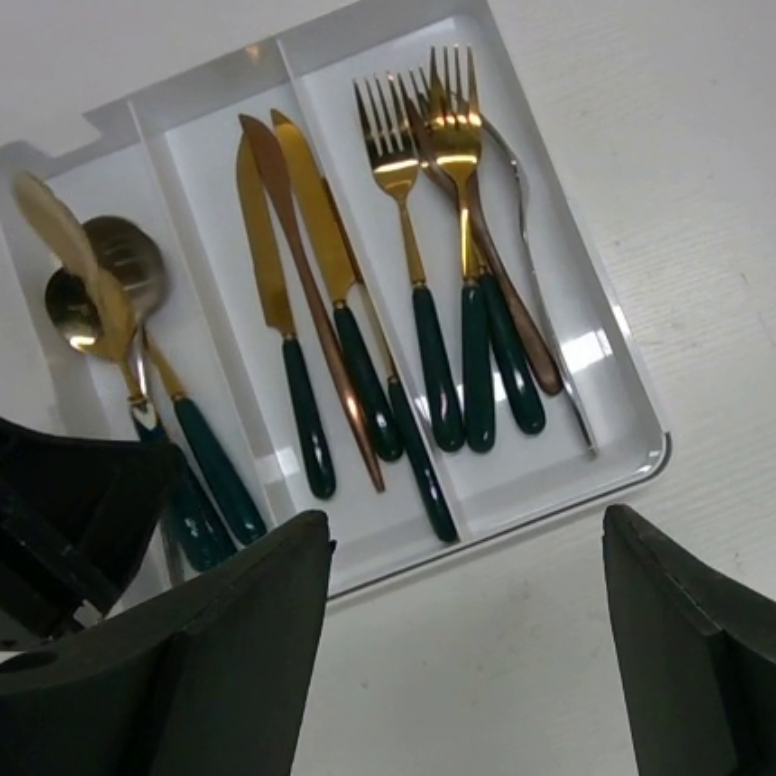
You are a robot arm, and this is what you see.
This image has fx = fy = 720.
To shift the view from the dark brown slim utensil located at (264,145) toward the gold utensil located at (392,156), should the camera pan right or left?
right

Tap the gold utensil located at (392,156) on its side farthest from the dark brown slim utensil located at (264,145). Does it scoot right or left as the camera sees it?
left

